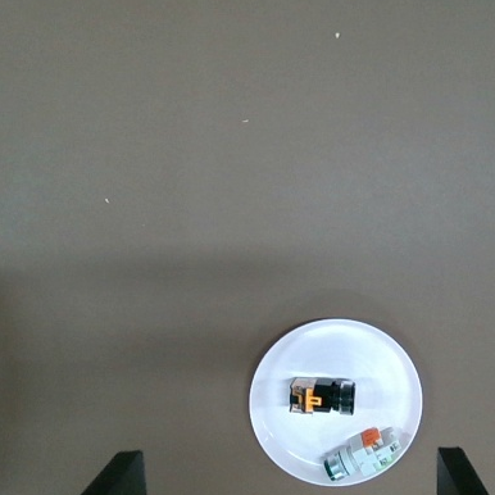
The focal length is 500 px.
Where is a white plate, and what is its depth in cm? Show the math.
Pixel: (330, 346)
Opposite edges: (250, 402), (421, 402)
Size in pixels = 421 - 250 = 171 px
Actual size: about 18.4 cm
Distance from the camera = focal length * actual size / size in pixels = 500 * 18.4 / 171 = 53.8 cm
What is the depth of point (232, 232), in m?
0.526
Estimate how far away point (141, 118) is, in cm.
51.3
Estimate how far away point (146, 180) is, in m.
0.519
